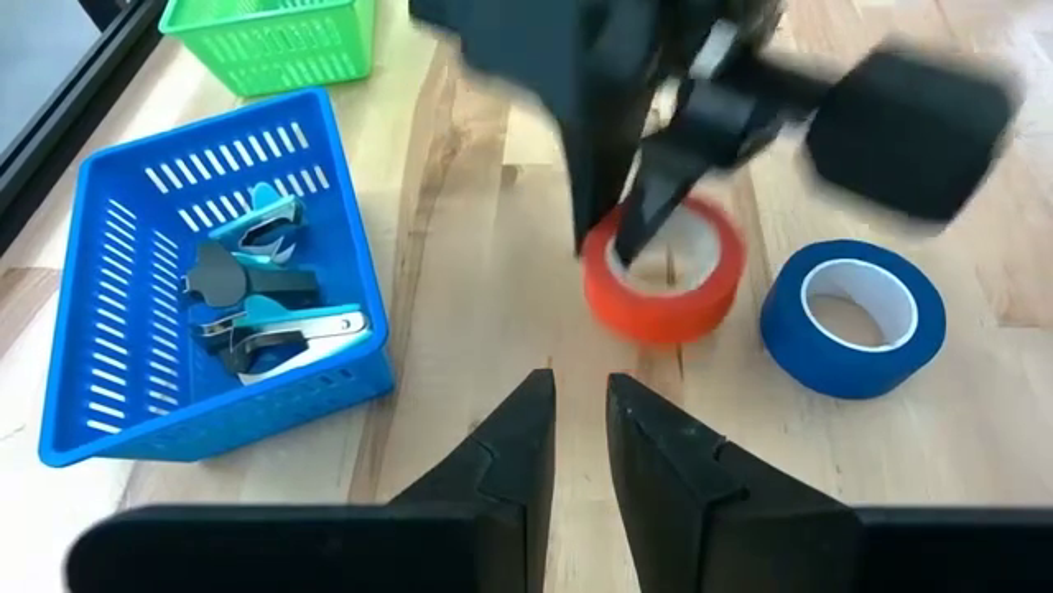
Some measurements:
Would the claim that the blue tape roll at x=843, y=269 is smaller than the blue basket at x=148, y=402 be incorrect for the real objects?
Answer: no
Wiping the photo from its right edge toward its left edge, which gets reached sooner, the blue tape roll at x=843, y=269 or the red tape roll at x=667, y=318?
Answer: the blue tape roll
From the camera's view, which side of the red tape roll at x=667, y=318 should I push, right or left, to slide it toward the blue tape roll at x=843, y=269?
Answer: left
